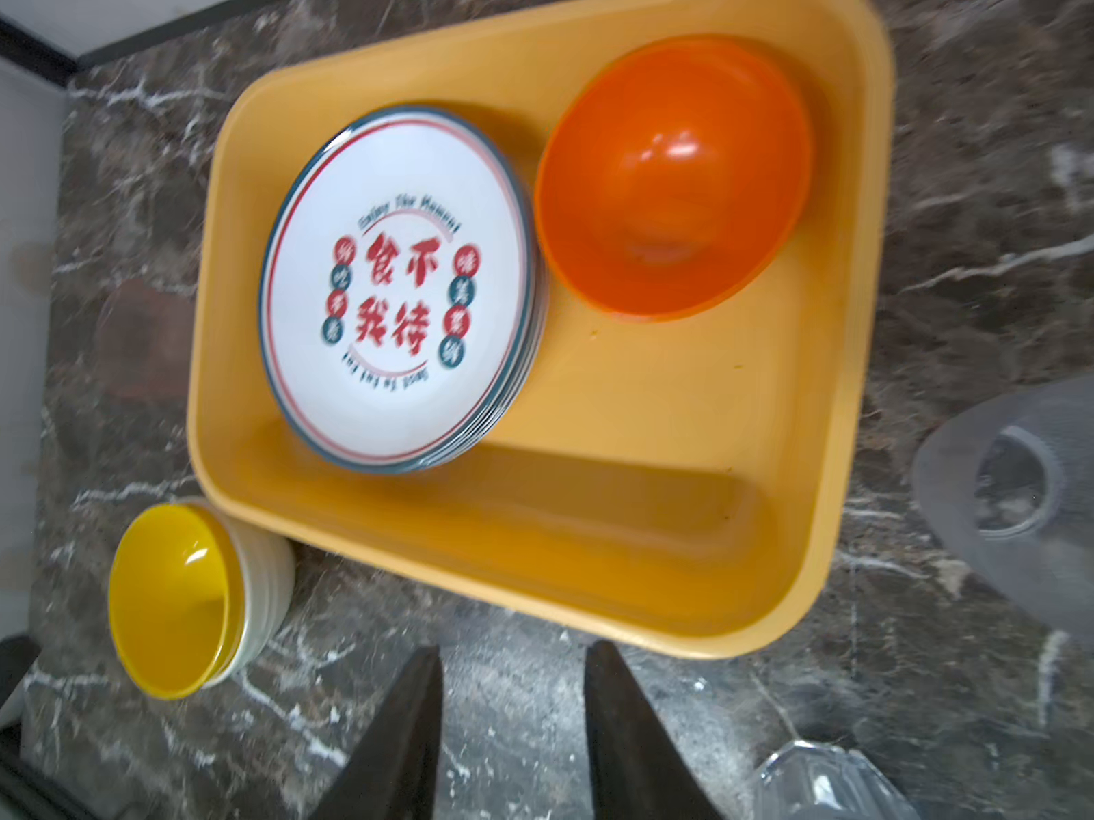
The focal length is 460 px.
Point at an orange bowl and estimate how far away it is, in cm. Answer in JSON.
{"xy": [676, 178], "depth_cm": 21.6}
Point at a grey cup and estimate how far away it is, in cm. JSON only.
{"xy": [1052, 497], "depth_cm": 13.3}
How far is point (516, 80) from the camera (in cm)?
23.6
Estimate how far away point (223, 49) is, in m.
0.40
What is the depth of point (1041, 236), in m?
0.19
